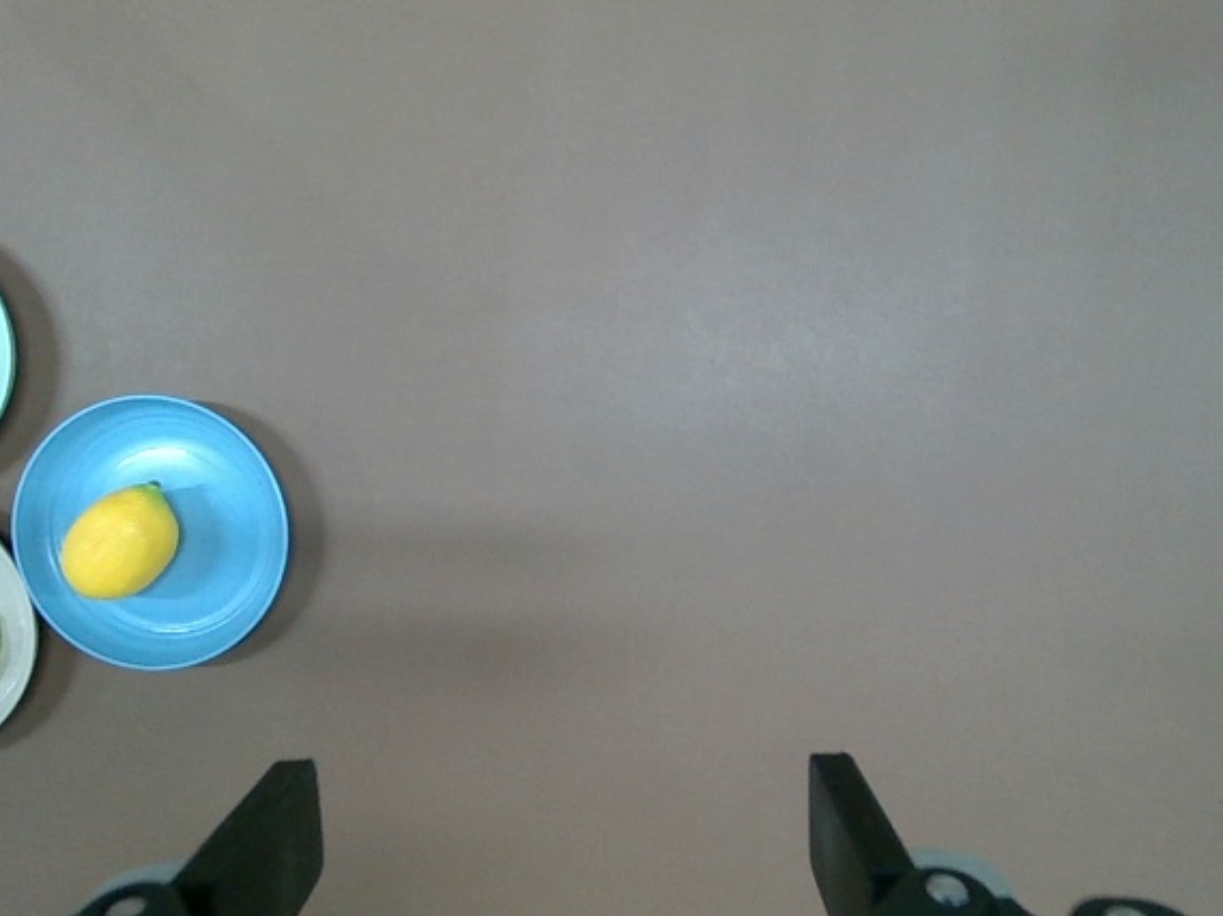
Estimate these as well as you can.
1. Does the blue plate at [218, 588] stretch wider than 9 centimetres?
yes
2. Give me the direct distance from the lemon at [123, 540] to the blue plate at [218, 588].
roughly 7.5 centimetres
